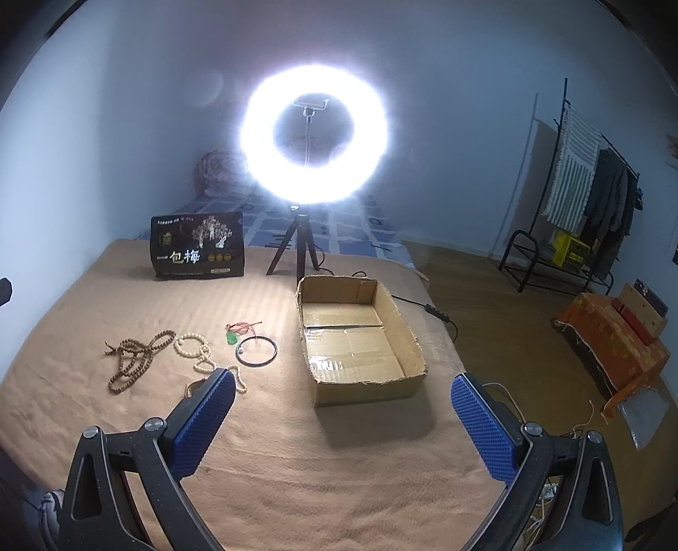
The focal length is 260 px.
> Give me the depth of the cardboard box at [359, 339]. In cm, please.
47.1 centimetres
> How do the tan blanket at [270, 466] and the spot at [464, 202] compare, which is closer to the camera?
The tan blanket at [270, 466]
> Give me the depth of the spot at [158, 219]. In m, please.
0.480 metres
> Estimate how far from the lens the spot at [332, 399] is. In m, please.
0.334 metres
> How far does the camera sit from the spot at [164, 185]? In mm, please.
851 millimetres
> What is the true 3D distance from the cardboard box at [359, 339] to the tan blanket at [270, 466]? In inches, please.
10.8 inches
